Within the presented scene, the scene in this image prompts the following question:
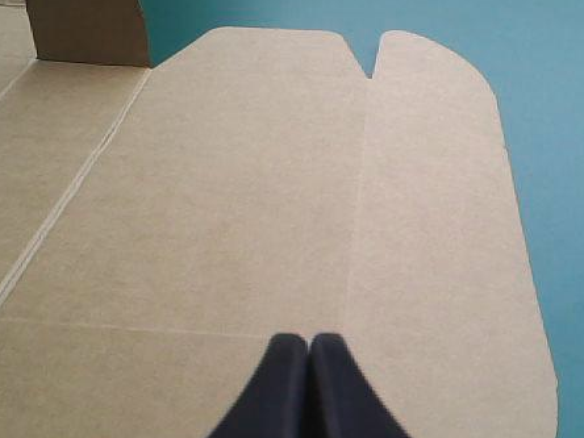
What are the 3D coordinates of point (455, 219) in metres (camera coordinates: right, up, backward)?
(0.103, 0.000, -0.406)

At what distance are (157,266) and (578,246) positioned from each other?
247 mm

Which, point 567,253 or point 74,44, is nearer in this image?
point 567,253

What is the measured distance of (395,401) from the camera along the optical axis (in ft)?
0.983

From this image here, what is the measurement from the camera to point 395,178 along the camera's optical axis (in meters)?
0.438

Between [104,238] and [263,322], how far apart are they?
0.113m

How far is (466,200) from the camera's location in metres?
0.421

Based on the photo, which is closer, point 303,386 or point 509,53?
point 303,386

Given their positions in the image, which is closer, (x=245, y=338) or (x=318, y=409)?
(x=318, y=409)

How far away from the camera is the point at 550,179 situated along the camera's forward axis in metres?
0.438

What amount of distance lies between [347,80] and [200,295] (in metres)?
0.263

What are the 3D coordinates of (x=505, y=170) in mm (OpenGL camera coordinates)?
(147, 34, -446)

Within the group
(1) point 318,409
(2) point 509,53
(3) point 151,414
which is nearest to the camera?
(1) point 318,409

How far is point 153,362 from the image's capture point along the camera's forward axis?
0.314 m

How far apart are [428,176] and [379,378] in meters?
0.174

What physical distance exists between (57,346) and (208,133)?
0.207m

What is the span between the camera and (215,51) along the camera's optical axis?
22.56 inches

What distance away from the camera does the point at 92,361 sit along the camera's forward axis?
0.314 meters

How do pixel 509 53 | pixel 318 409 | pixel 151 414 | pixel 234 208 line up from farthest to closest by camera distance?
1. pixel 509 53
2. pixel 234 208
3. pixel 151 414
4. pixel 318 409

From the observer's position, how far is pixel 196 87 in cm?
52.5

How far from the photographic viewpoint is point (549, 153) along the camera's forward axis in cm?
46.1

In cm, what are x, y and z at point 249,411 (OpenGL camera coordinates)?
(-0.6, -2.6, -9.0)

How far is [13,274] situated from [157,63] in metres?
0.258
